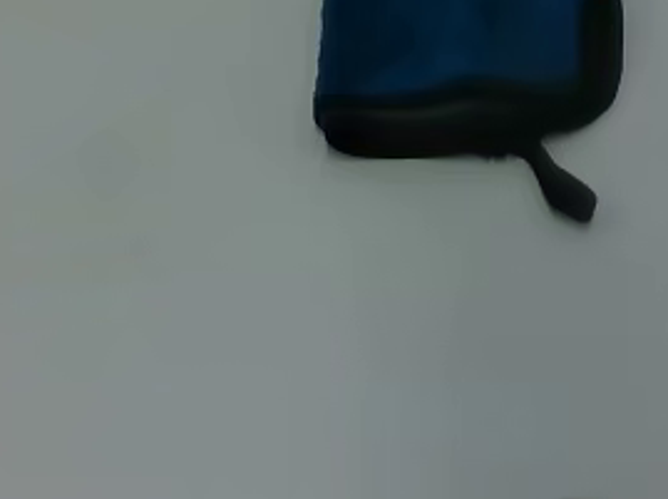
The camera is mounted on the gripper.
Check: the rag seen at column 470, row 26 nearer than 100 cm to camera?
Yes

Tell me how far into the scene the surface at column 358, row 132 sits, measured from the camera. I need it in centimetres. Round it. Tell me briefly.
Around 55 cm.

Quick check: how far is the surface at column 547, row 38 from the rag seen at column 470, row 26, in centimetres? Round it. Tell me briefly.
Estimated: 3 cm.

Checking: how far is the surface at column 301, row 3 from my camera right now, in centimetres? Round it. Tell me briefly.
Roughly 60 cm.

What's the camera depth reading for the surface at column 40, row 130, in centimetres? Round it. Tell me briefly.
Roughly 57 cm.

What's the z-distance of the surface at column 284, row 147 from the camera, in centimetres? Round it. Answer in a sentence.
The surface at column 284, row 147 sits about 57 cm away.

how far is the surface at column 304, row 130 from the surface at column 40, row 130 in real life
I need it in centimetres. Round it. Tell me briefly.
10 cm

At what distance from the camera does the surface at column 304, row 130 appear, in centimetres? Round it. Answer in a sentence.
The camera is 57 cm from the surface at column 304, row 130.

